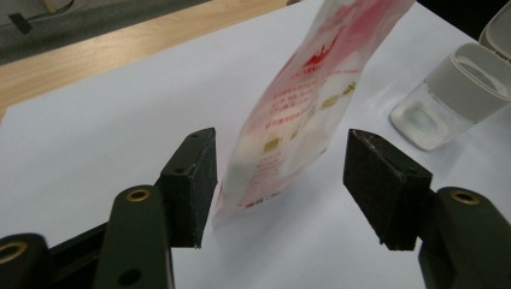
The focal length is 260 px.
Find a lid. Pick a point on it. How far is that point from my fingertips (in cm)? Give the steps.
Where the fingertips would meet: pixel (278, 149), depth ≈ 11.2 cm
Lid: pixel (469, 81), depth ≈ 25.2 cm
Ahead = object depth − fingertip depth = 25.2 − 11.2 = 14.0 cm
Right of the fingertips ≈ 19.8 cm
Down from the fingertips ≈ -6.3 cm
Straight-line distance = √(ahead² + right² + down²) = √(14.0² + 19.8² + (-6.3)²) = 25.1 cm
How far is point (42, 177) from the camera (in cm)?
22.2
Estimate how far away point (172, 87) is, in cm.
29.9
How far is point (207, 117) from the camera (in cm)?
28.7
